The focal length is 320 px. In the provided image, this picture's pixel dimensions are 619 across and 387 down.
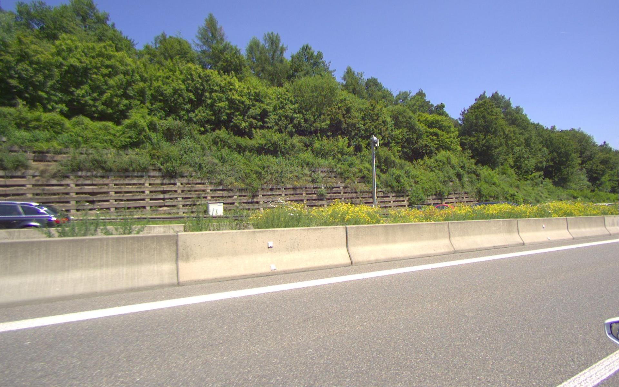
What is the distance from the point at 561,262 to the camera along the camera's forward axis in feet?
24.2

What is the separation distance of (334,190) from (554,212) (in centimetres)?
2314

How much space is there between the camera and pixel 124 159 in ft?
81.6

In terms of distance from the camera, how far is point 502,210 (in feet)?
37.2

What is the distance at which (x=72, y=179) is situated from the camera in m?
23.1

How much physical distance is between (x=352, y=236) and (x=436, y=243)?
2.77 meters

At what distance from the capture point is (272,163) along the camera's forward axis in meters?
31.7

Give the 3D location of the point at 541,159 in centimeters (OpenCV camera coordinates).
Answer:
(5126, -776, 7081)

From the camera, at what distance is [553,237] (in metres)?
11.6

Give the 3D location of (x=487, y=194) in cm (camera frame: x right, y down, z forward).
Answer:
(2720, -11, 4903)

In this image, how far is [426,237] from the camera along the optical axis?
8.38 meters

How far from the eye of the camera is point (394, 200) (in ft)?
128

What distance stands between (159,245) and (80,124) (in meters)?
25.6

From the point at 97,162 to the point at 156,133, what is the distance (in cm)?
497

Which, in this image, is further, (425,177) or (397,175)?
(425,177)

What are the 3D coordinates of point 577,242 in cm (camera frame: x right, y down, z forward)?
(898, 150, 1073)

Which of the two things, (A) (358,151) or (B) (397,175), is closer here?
(B) (397,175)

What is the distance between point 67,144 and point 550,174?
87.7m

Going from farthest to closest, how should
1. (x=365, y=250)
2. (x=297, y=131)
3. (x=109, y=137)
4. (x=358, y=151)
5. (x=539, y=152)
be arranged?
(x=539, y=152), (x=358, y=151), (x=297, y=131), (x=109, y=137), (x=365, y=250)

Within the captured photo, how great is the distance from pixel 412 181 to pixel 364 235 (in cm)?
3614

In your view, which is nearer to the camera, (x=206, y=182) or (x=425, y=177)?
(x=206, y=182)

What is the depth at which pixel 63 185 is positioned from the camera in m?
22.8

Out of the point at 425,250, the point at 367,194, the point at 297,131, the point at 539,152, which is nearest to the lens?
the point at 425,250
